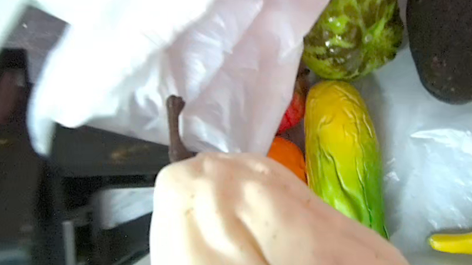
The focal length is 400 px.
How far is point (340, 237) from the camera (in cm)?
8.5
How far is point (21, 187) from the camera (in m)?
0.114
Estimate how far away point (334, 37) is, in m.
0.246
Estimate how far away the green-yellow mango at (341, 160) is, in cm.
25.1
